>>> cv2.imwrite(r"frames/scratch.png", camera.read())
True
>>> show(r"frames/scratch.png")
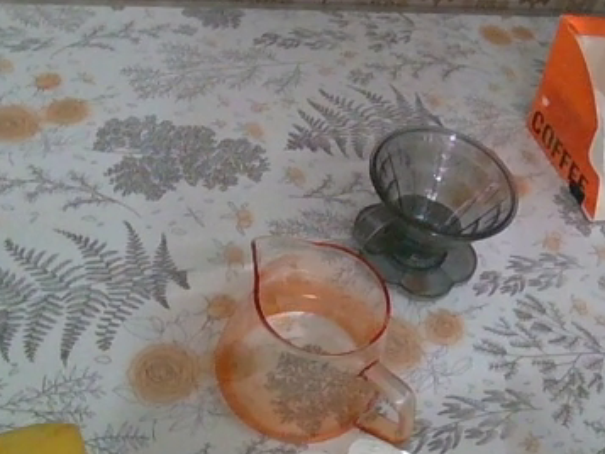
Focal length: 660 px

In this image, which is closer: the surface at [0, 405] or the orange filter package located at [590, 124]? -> the surface at [0, 405]
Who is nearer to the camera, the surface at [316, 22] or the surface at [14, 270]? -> the surface at [14, 270]
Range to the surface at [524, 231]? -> 21.1 inches
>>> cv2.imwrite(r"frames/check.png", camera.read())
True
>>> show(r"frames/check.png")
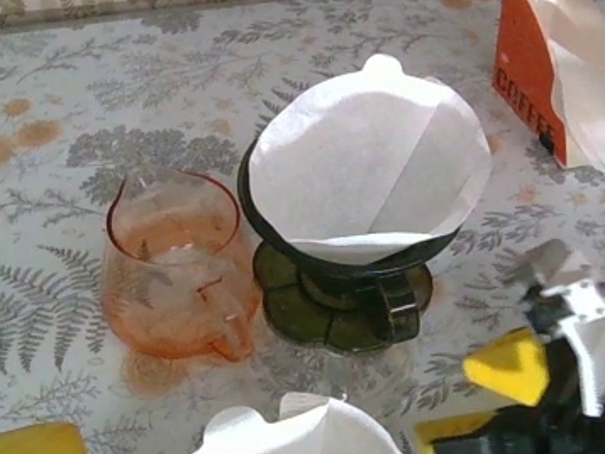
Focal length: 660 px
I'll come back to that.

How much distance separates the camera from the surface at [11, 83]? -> 23.6 inches
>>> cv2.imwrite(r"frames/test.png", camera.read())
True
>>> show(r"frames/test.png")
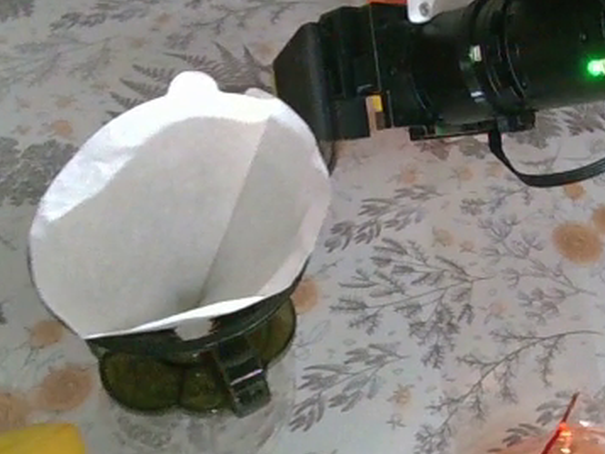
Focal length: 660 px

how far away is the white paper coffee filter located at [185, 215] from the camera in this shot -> 11.5 inches
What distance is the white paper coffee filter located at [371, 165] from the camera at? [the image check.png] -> 12.6 inches
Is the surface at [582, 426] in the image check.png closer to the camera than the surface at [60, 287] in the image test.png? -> no
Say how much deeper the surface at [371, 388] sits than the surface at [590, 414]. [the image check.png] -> 4.7 inches
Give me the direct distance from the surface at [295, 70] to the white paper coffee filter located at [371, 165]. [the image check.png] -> 13.4 inches
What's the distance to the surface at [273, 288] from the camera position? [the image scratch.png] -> 16.7 inches
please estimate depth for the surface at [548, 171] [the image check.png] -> 22.1 inches
